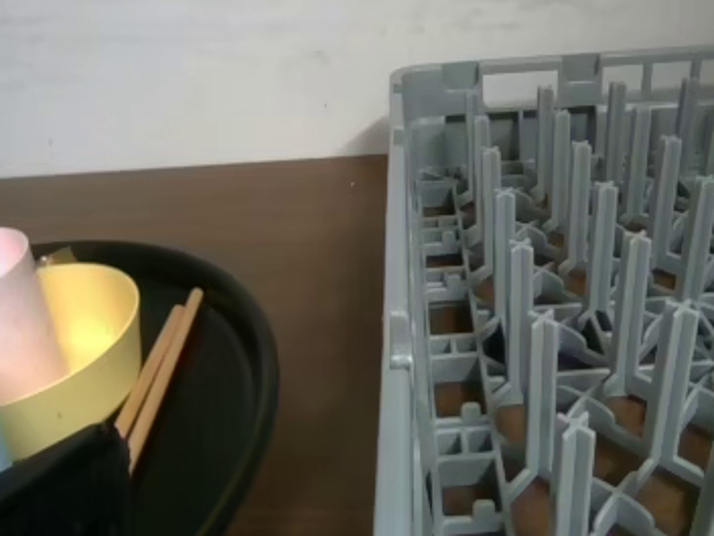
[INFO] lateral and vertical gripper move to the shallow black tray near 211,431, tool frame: 0.113 m left / 0.159 m down
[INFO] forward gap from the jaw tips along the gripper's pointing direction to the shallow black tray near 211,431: 0.179 m
